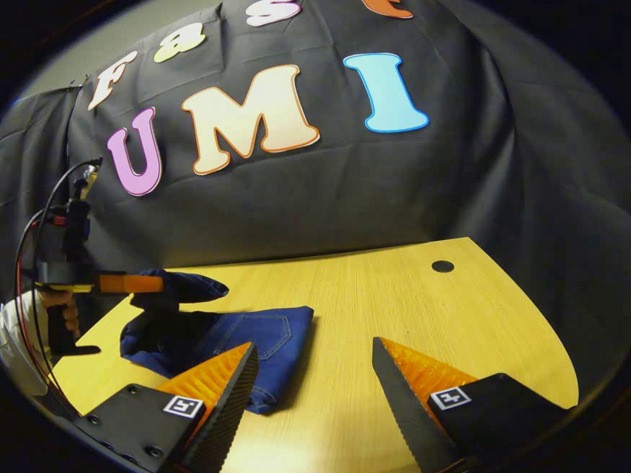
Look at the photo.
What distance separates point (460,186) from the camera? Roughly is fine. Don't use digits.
Fifty-three centimetres
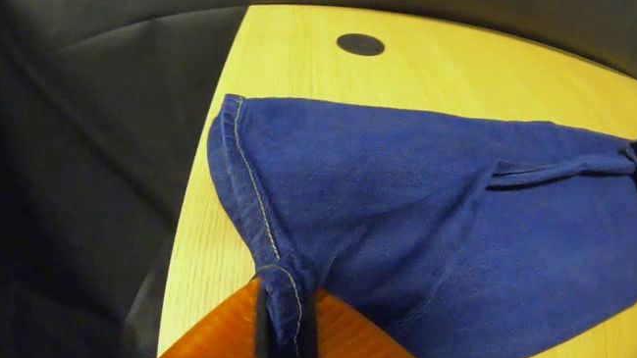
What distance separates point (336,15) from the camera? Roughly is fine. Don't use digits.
Thirty-seven centimetres
